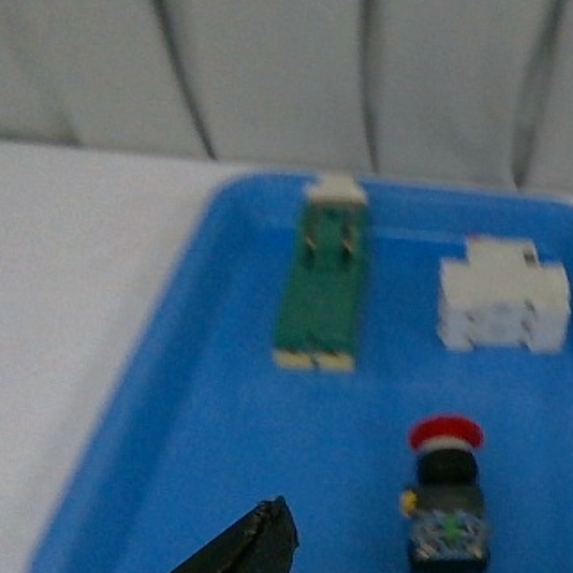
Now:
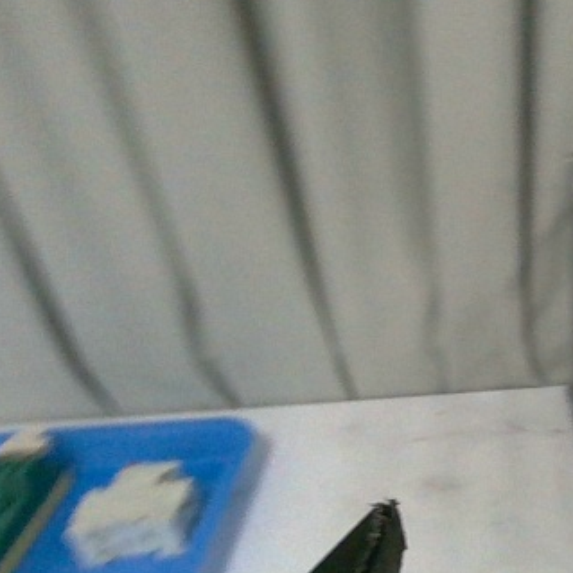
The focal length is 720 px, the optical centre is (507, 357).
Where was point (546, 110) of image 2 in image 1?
out of view
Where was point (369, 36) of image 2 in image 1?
out of view
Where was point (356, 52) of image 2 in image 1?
out of view
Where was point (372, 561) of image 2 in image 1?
on the gripper
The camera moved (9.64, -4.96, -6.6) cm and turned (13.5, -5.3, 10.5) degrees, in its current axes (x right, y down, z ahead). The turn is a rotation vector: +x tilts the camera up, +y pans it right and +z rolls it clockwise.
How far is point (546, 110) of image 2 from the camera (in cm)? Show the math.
Match in image 1: out of view, so can't triangulate
Estimated depth ≈ 49.6 cm
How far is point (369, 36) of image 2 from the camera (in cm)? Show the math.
Match in image 1: out of view, so can't triangulate
Estimated depth ≈ 46.6 cm
